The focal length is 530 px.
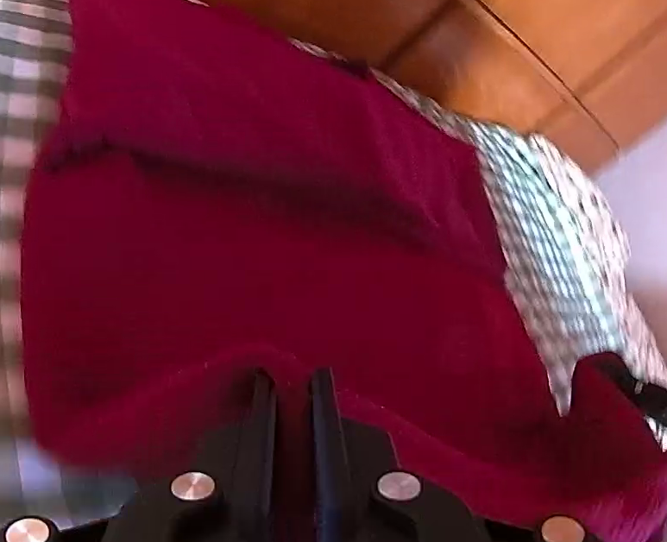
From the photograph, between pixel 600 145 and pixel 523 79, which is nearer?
pixel 523 79

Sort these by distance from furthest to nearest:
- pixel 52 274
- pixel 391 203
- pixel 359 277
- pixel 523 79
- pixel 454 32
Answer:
pixel 523 79 > pixel 454 32 > pixel 391 203 > pixel 359 277 > pixel 52 274

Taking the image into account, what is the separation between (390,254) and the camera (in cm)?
37.2

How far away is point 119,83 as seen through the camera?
0.253 meters

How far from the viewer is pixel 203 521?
72 mm

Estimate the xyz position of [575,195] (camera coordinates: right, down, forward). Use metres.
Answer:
(0.453, -0.137, 0.913)

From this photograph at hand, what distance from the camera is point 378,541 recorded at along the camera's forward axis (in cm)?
7.3

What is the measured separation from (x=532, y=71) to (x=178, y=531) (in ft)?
2.842

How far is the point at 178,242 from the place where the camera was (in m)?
0.242

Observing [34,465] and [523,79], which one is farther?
[523,79]

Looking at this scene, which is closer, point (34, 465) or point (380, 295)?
point (34, 465)

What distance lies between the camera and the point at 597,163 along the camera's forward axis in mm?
1165

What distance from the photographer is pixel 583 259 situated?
0.758 metres

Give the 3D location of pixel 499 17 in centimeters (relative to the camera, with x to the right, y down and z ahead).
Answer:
(23.5, -34.4, 64.8)

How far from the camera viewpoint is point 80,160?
0.227 metres

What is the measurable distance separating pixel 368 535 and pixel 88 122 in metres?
0.232

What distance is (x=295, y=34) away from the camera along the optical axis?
1.864 ft

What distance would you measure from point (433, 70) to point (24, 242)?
2.102 feet

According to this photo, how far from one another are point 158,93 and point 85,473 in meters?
0.196

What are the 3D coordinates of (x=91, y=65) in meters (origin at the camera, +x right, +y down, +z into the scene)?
(-0.129, -0.112, 0.251)

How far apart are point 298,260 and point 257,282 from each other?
0.040 m

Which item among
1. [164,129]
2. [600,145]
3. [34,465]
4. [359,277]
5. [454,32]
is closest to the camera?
[34,465]

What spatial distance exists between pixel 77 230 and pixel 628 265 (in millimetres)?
1225
